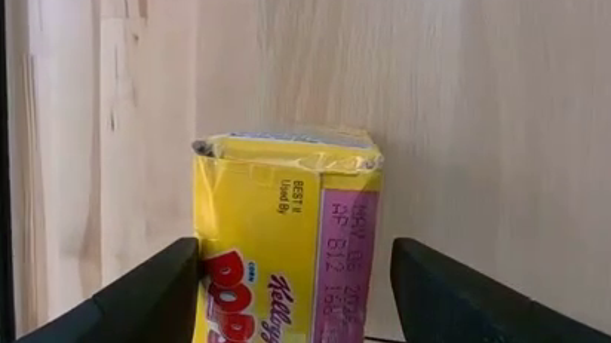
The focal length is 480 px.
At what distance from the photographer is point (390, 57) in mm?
219

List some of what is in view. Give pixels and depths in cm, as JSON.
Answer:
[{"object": "yellow cereal box", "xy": [270, 308], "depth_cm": 10.6}]

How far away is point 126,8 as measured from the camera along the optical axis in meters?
0.386

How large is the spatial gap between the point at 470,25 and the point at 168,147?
26.1cm

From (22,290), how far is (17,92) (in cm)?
18.5

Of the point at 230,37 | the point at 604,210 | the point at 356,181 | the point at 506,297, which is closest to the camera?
the point at 506,297

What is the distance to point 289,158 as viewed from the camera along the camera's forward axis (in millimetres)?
106

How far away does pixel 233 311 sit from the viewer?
10.6 cm

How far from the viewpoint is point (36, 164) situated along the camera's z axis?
0.415 meters

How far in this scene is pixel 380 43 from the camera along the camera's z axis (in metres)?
0.219

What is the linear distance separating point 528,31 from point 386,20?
59 mm

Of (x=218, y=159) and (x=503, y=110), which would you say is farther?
(x=503, y=110)

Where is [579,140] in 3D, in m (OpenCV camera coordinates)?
(0.113, -0.013, 0.211)

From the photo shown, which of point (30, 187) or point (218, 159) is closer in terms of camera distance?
point (218, 159)

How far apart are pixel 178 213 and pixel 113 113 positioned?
0.336 ft

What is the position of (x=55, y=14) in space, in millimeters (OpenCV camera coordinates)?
(-218, -137, 399)

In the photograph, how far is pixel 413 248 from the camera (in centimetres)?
10.1

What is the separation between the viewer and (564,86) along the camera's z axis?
0.210 meters
